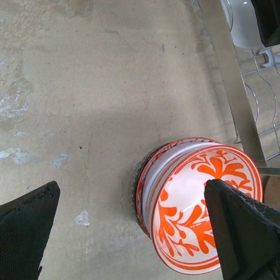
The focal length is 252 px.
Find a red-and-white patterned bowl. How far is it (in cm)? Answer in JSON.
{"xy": [184, 216], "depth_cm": 25.3}
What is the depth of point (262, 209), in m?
0.098
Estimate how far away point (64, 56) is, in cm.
27.5
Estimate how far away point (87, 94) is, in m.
0.284
